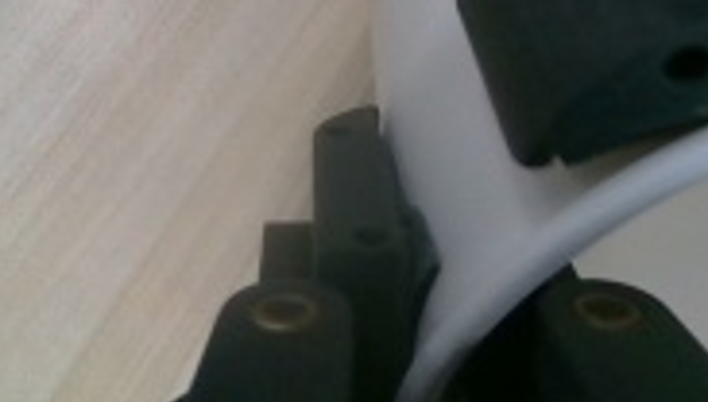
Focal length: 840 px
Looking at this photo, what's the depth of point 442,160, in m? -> roughly 0.088 meters
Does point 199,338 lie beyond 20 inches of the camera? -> no
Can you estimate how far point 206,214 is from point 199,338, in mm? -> roughly 29 millimeters
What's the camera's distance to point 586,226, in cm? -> roughly 7.0 centimeters
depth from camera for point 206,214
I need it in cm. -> roughly 19.9 centimeters
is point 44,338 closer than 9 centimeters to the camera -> no
